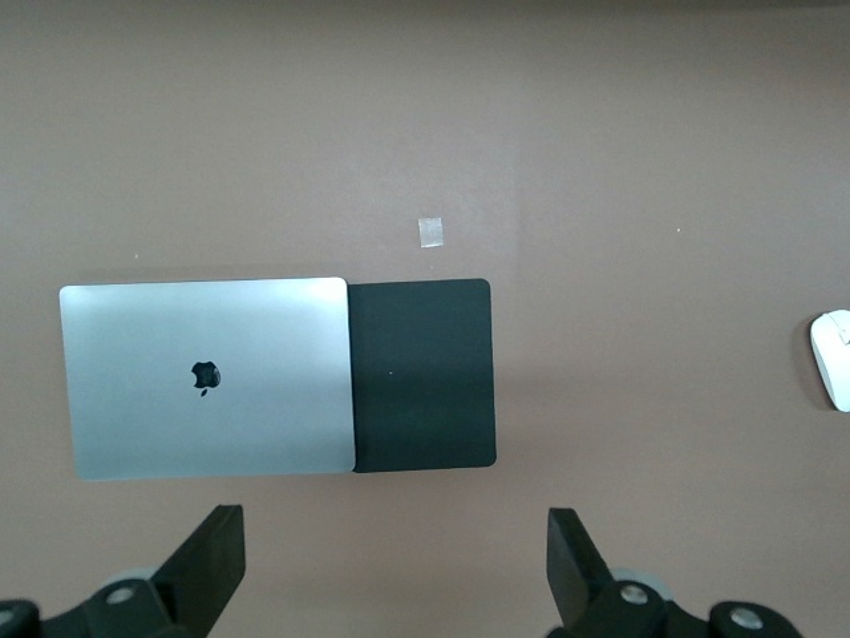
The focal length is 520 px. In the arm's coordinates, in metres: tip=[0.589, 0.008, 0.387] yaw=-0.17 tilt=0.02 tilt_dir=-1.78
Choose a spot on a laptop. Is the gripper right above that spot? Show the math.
Laptop: at (199, 378)
Spot straight below the gripper: (420, 341)
Offset right in the image ≈ -0.234 m
Offset up in the image ≈ -0.033 m
Image right, in the arm's axes = (cos(yaw), sin(yaw)) = (cos(-0.17), sin(-0.17)) = (0.986, -0.169)
Image up, in the arm's axes = (-sin(yaw), cos(yaw)) = (0.169, 0.986)
Move = offset right × image right + offset up × image up = -0.234 × (0.986, -0.169) + (-0.033) × (0.169, 0.986) = (-0.236, 0.007) m
New position = tip + move = (0.589, 0.008) + (-0.236, 0.007) = (0.353, 0.015) m
Length of the move = √((-0.236)² + 0.007²) = 0.236 m
Lined up (within 0.02 m)? 0.236 ≥ 0.02, so no
